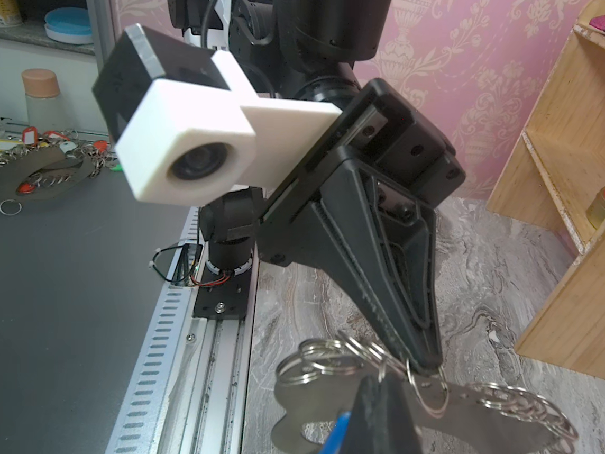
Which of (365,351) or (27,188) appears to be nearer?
(365,351)

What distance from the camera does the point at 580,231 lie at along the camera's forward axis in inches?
17.16

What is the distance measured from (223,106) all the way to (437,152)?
0.336 ft

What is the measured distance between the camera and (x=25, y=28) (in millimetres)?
780

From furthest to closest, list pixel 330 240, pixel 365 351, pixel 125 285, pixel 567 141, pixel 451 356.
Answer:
pixel 567 141 > pixel 125 285 > pixel 451 356 > pixel 330 240 > pixel 365 351

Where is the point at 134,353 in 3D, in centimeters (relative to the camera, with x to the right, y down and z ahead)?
(-19.7, 14.2, 50.9)

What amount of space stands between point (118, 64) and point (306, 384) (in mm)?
117

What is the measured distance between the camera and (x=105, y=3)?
66.0 cm

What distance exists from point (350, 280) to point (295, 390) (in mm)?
42

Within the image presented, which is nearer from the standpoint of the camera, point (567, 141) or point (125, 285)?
point (125, 285)

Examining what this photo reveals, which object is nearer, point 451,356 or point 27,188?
point 451,356

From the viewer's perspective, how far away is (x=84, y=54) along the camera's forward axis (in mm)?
766

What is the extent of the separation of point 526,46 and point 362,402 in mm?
875

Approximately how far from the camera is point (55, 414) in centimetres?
45.8

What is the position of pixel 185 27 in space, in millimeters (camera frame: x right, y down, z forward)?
(-139, -231, 459)

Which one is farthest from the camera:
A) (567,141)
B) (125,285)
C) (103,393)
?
(567,141)

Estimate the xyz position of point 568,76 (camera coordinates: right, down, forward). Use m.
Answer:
(0.533, -0.281, 0.601)

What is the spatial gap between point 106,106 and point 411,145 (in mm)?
118

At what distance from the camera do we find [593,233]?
435 millimetres

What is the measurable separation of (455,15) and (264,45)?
0.605 metres

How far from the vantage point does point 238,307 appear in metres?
0.560

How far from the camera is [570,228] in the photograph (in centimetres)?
45.1

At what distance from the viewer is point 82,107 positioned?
32.48 inches
